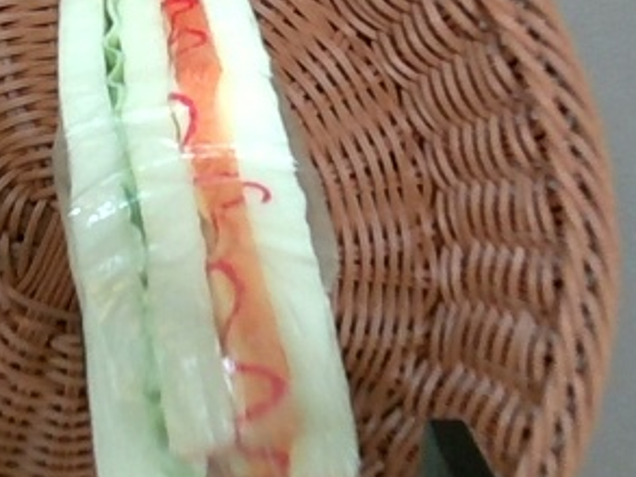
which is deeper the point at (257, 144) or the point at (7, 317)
The point at (7, 317)
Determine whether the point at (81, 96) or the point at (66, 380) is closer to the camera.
The point at (81, 96)
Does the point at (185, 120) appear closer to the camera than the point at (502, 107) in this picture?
Yes
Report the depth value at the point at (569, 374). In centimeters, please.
About 23.8 centimetres
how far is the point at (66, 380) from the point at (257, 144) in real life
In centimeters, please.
About 12.8 centimetres
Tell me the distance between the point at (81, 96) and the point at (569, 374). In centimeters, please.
About 14.8 centimetres
